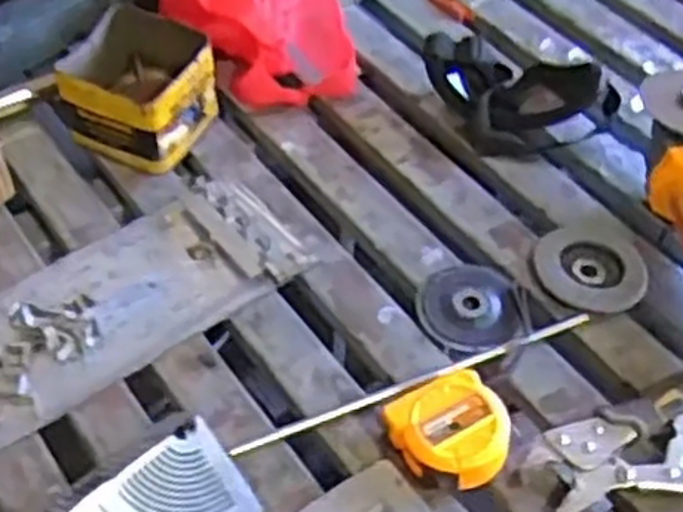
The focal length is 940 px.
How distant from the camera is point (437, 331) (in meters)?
0.779

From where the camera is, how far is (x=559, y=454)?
0.703 meters

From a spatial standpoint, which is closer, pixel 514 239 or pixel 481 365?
pixel 481 365

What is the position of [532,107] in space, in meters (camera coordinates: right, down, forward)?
(0.192, -0.150, 0.964)

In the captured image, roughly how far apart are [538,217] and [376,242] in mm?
149

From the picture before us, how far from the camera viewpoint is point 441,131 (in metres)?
0.952

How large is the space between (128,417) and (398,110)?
438mm

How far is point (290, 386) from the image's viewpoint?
0.744m

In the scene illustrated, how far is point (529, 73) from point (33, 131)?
49.7 centimetres

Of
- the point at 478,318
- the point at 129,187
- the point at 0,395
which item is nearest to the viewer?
the point at 0,395

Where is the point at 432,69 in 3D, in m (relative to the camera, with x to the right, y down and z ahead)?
(0.087, -0.179, 0.910)

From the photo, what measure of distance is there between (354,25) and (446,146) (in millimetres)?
199

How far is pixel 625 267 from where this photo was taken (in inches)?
32.47

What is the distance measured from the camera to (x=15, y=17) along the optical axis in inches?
36.55

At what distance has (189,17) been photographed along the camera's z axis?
936mm

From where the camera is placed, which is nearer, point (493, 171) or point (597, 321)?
point (597, 321)

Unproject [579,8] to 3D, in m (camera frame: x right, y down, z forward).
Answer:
(0.261, -0.273, 1.057)

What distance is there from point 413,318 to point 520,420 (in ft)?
0.391

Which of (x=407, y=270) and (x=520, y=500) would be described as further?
(x=407, y=270)

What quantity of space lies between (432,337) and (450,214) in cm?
15.0

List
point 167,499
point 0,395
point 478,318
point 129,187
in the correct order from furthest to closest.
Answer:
point 129,187 → point 478,318 → point 0,395 → point 167,499

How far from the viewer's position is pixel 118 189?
0.876 metres

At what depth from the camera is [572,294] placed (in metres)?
0.801
